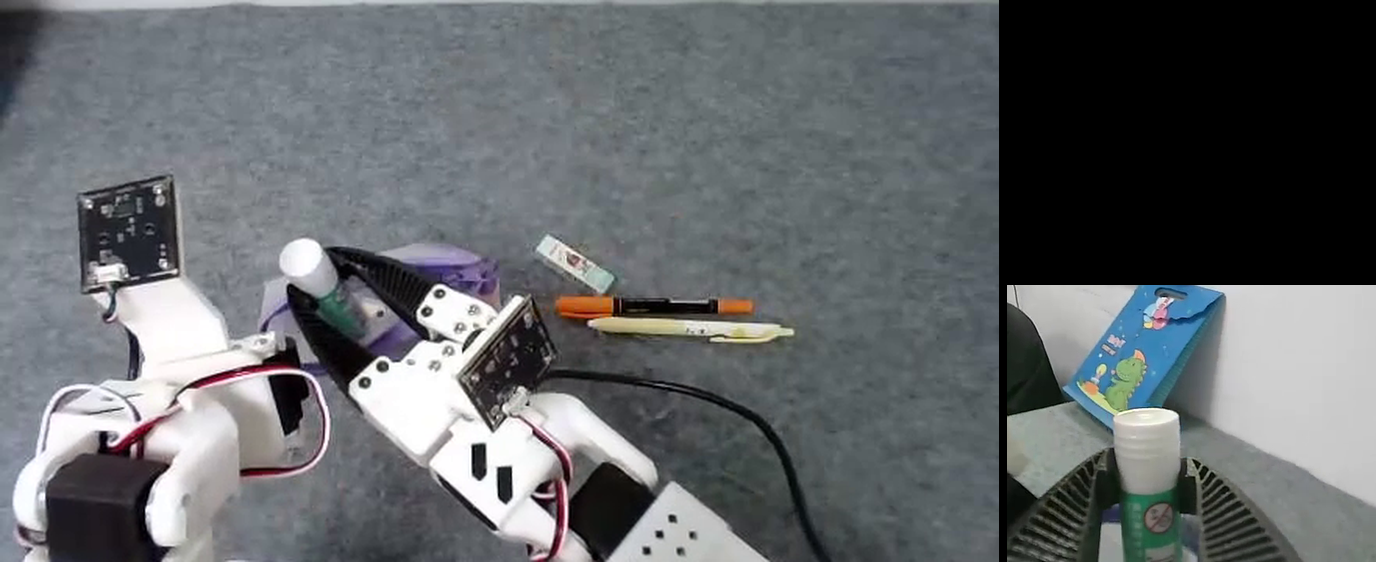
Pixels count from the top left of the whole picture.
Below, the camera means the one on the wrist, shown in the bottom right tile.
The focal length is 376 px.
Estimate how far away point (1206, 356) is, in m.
0.657
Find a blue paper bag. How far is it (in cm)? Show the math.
Location: (1146, 356)
Endpoints: (1097, 418), (1194, 285)
Size in pixels = √((1194 - 1097)² + (418 - 285)²) = 165 px
Actual size ≈ 28.9 cm
Distance from the camera = focal length × actual size / size in pixels = 376 × 28.9 / 165 = 65.9 cm
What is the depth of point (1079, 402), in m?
0.725
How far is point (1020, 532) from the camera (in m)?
0.082
